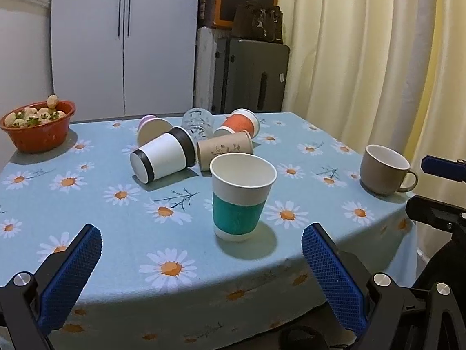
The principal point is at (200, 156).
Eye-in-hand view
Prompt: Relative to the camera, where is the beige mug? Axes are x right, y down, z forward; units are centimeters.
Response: 32.0, 2.3, 35.9

